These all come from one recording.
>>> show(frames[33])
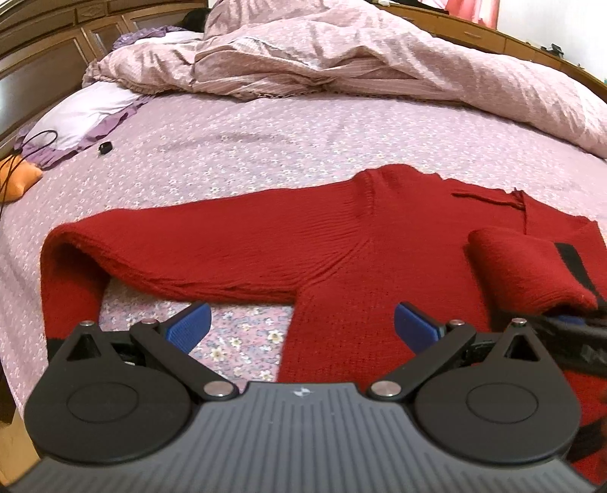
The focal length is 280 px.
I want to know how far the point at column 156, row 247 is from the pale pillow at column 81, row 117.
59.7cm
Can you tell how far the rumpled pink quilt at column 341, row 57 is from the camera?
50.8cm
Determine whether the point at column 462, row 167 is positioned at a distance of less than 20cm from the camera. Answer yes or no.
No
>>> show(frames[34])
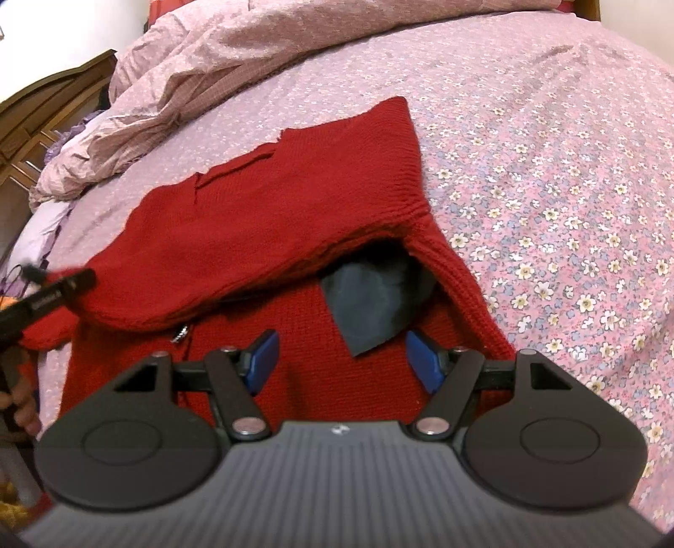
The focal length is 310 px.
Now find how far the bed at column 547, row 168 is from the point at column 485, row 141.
6.0cm
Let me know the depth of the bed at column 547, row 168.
19.1cm
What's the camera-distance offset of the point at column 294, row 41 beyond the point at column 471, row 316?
39.3cm
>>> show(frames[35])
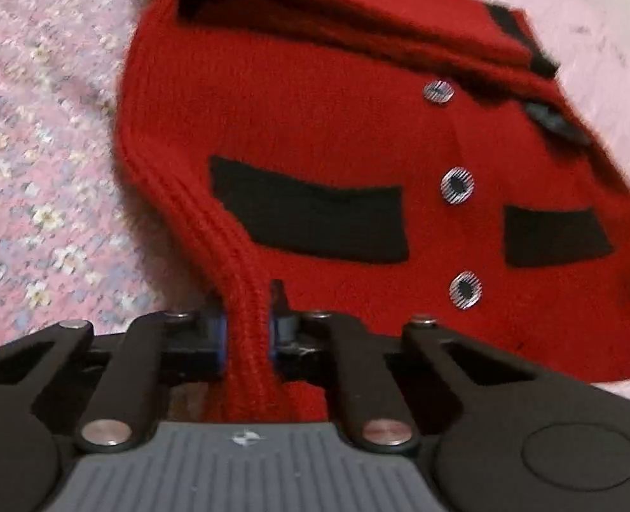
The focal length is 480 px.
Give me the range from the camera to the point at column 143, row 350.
8.5cm
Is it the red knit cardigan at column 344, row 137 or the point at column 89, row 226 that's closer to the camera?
The point at column 89, row 226
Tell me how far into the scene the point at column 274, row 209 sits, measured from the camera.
22.7cm
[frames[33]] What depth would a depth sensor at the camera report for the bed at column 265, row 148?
40.5cm
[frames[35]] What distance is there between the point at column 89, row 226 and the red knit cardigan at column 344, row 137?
15.6cm
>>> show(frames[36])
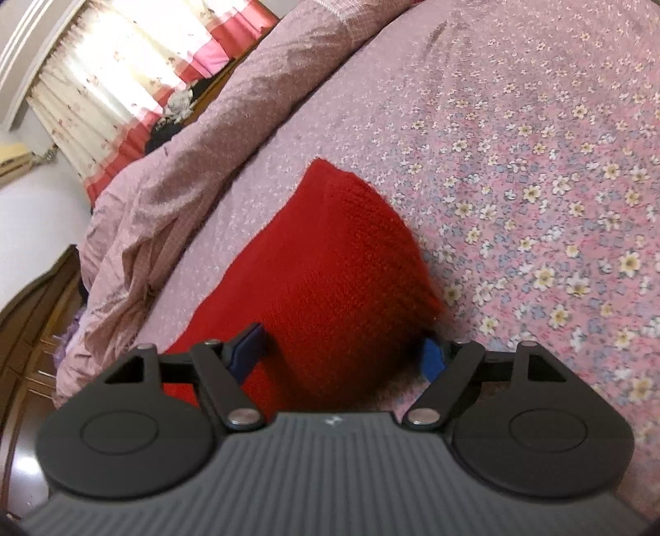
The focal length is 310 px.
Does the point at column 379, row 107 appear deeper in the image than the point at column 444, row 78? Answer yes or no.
Yes
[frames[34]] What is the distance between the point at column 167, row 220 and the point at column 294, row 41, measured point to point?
47.1cm
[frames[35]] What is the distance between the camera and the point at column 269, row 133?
24.1cm
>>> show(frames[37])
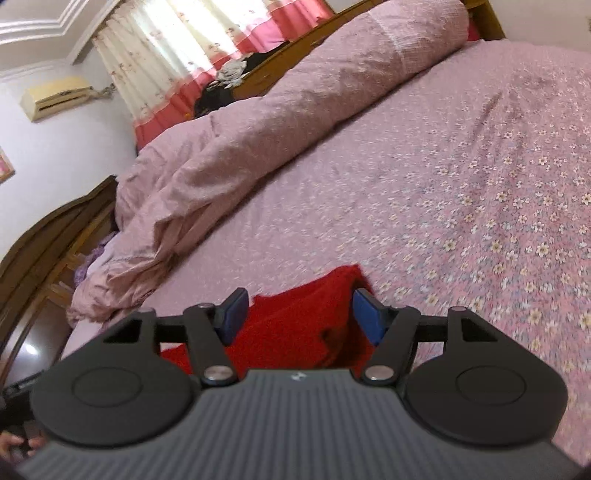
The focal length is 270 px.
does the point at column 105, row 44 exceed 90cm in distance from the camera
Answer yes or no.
Yes
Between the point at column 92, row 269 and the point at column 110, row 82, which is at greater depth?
The point at column 110, row 82
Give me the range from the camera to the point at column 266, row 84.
200.3cm
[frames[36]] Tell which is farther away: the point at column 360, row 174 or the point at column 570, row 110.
The point at column 360, row 174
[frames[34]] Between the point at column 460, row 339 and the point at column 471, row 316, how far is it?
1.4cm
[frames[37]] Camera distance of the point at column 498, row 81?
30.6cm
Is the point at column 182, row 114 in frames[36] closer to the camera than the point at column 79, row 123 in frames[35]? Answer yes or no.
No
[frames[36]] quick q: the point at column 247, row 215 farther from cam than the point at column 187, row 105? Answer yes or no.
No
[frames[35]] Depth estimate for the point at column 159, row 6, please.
22.3cm
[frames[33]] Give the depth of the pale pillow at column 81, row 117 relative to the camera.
50.8cm
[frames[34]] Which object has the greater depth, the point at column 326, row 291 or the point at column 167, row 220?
The point at column 167, row 220
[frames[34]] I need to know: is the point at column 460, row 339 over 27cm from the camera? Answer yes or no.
No
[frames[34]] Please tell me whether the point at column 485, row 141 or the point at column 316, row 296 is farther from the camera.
The point at column 485, row 141
